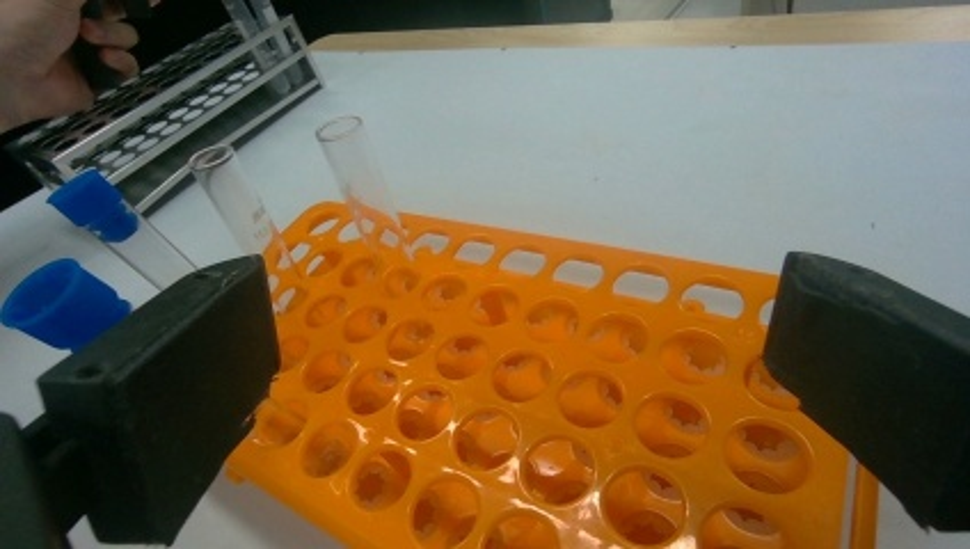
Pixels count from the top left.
Q1. Length of the straight line joining the metal rack near (229,81) and the tube near (342,133)? Give it in cm. Number only.
A1. 38

Q2. is the tube near (342,133) thinner than 4 centimeters across
True or false?
A2. true

Q3. Report the depth value at the orange rack near (527,399). Give it in cm. Number only.
A3. 15

